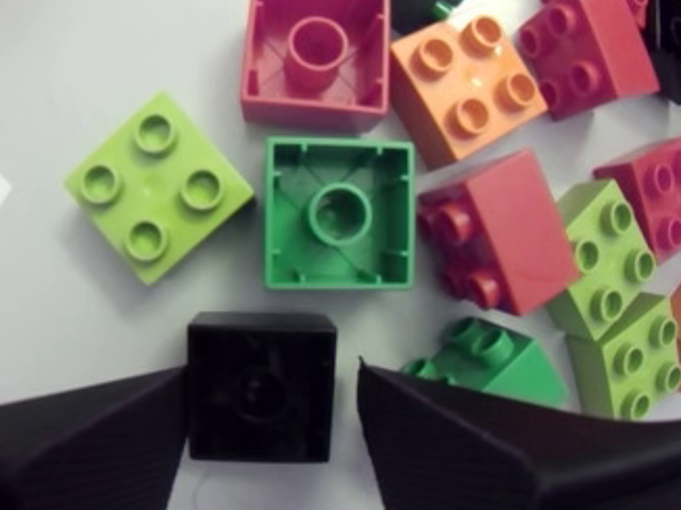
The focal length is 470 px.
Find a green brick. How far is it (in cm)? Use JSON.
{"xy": [157, 189], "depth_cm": 9.9}
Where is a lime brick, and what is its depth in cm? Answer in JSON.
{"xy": [613, 256], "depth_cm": 10.2}
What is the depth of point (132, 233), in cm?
9.8
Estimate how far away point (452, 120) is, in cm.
9.8
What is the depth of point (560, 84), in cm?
10.8
